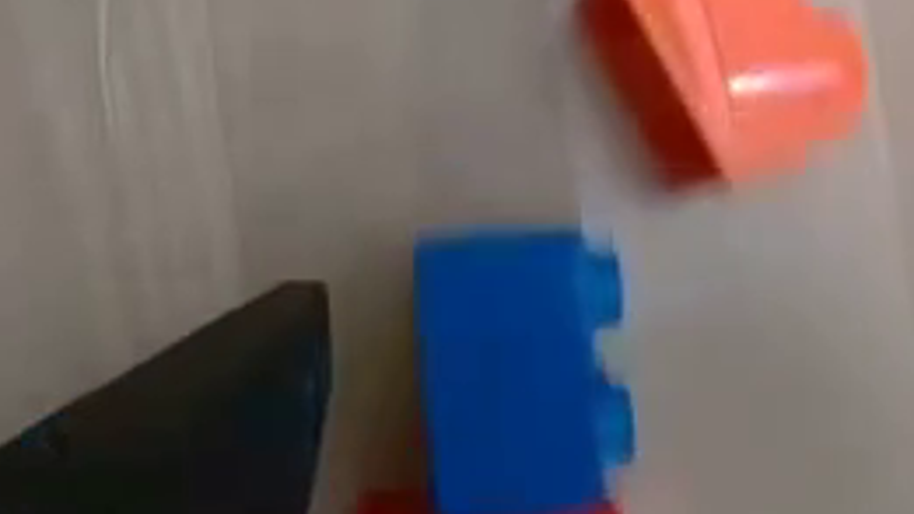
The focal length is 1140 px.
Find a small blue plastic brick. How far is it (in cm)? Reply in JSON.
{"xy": [509, 365], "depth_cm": 12.6}
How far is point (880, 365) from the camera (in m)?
0.161
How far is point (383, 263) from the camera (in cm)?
15.7
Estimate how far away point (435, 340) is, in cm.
12.6
